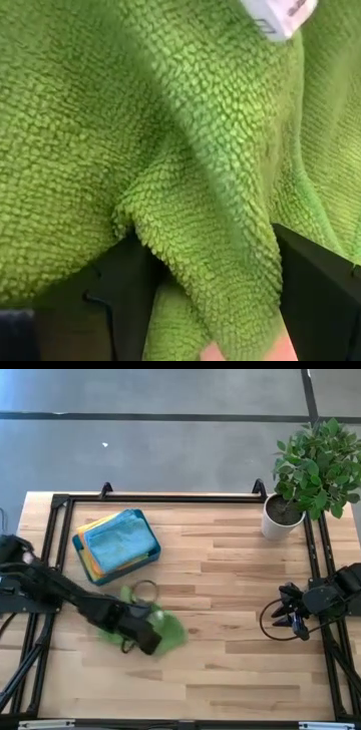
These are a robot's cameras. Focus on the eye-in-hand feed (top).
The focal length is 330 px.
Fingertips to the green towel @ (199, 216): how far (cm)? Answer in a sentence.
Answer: Measured from the fingertips, the green towel @ (199, 216) is 2.3 cm away.
